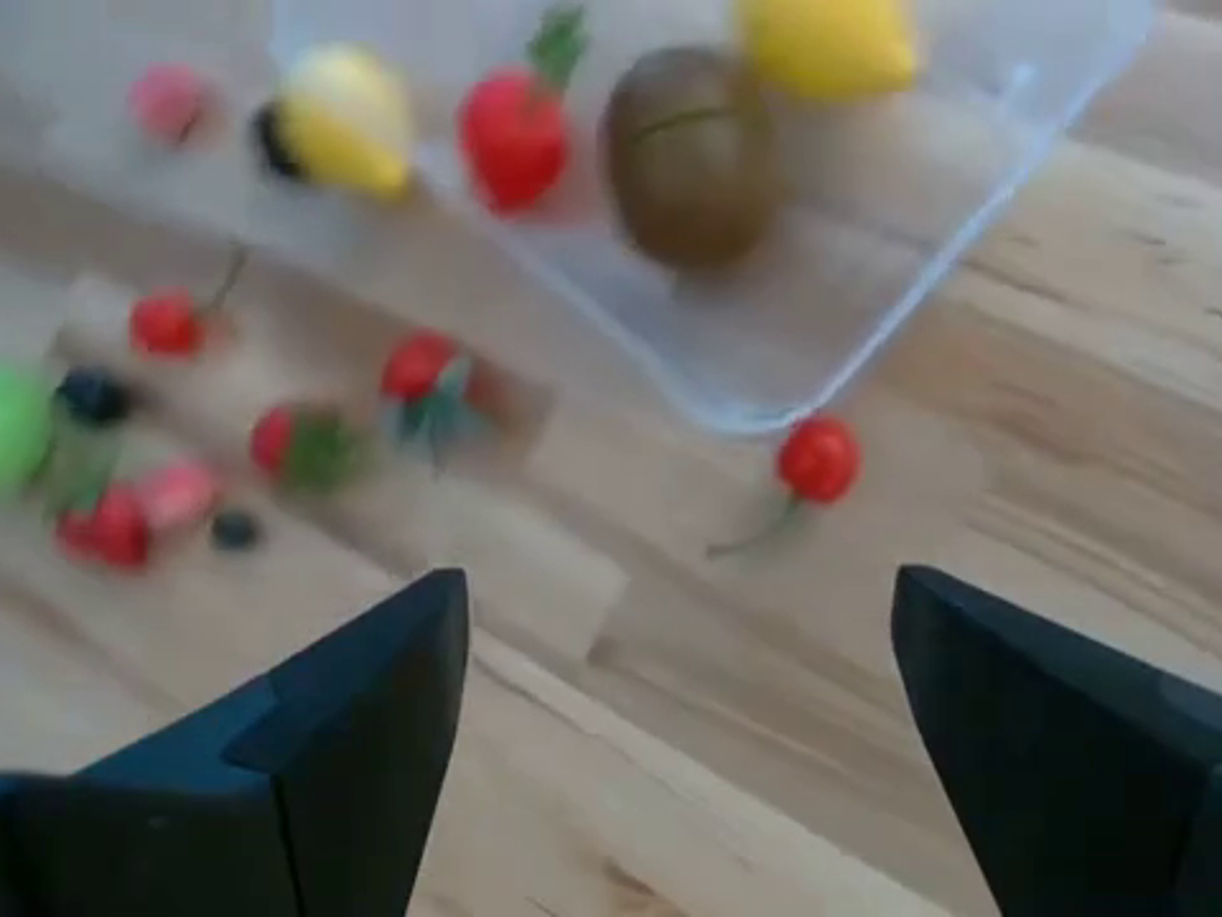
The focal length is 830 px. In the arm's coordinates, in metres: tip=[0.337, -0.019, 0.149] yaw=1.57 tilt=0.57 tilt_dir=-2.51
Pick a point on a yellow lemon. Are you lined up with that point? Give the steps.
Yellow lemon: pixel (831, 49)
Where the gripper would land: (828, 560)
Offset right in the image ≈ 0.008 m
Offset up in the image ≈ 0.144 m
Image right, in the arm's axes = (cos(yaw), sin(yaw)) = (cos(1.57), sin(1.57)) = (0.001, 1.000)
Image up, in the arm's axes = (-sin(yaw), cos(yaw)) = (-1.000, 0.001)
Move = offset right * image right + offset up * image up = 0.008 * (0.001, 1.000) + 0.144 * (-1.000, 0.001) = (-0.144, 0.008) m
Target = tip + move = (0.337, -0.019) + (-0.144, 0.008) = (0.193, -0.011) m
Length of the move = sqrt((-0.144)^2 + 0.008^2) = 0.144 m
Lined up (within 0.02 m)? 0.144 >= 0.02, so no
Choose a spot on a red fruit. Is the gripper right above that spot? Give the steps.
Red fruit: pixel (100, 533)
Where the gripper would land: (828, 560)
Offset right in the image ≈ -0.266 m
Offset up in the image ≈ 0.007 m
Image right, in the arm's axes = (cos(yaw), sin(yaw)) = (cos(1.57), sin(1.57)) = (0.001, 1.000)
Image up, in the arm's axes = (-sin(yaw), cos(yaw)) = (-1.000, 0.001)
Move = offset right * image right + offset up * image up = -0.266 * (0.001, 1.000) + 0.007 * (-1.000, 0.001) = (-0.007, -0.266) m
Target = tip + move = (0.337, -0.019) + (-0.007, -0.266) = (0.330, -0.285) m
Length of the move = sqrt((-0.007)^2 + (-0.266)^2) = 0.266 m
Lined up (within 0.02 m)? 0.266 >= 0.02, so no
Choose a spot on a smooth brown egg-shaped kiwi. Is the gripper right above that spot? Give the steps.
Smooth brown egg-shaped kiwi: pixel (688, 131)
Where the gripper would land: (828, 560)
Offset right in the image ≈ -0.029 m
Offset up in the image ≈ 0.119 m
Image right, in the arm's axes = (cos(yaw), sin(yaw)) = (cos(1.57), sin(1.57)) = (0.001, 1.000)
Image up, in the arm's axes = (-sin(yaw), cos(yaw)) = (-1.000, 0.001)
Move = offset right * image right + offset up * image up = -0.029 * (0.001, 1.000) + 0.119 * (-1.000, 0.001) = (-0.119, -0.029) m
Target = tip + move = (0.337, -0.019) + (-0.119, -0.029) = (0.218, -0.048) m
Length of the move = sqrt((-0.119)^2 + (-0.029)^2) = 0.122 m
Lined up (within 0.02 m)? 0.122 >= 0.02, so no
